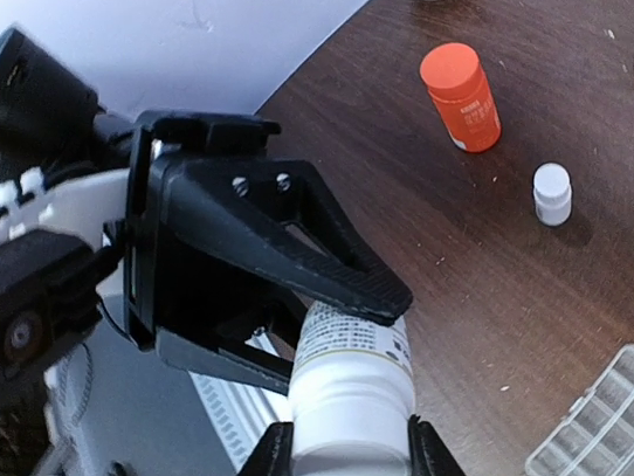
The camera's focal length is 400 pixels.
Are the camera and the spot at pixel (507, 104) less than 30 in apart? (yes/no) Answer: Yes
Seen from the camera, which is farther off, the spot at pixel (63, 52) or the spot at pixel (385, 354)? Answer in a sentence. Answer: Of the spot at pixel (63, 52) and the spot at pixel (385, 354), the one farther from the camera is the spot at pixel (63, 52).
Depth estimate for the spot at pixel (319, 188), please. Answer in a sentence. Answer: The distance between the lens and the spot at pixel (319, 188) is 5.9 in.
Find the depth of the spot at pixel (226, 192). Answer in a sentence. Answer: The camera's distance to the spot at pixel (226, 192) comes out to 4.6 in.
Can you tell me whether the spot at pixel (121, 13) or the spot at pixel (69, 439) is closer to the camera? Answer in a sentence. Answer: Measured from the camera, the closer of the spot at pixel (121, 13) and the spot at pixel (69, 439) is the spot at pixel (121, 13).
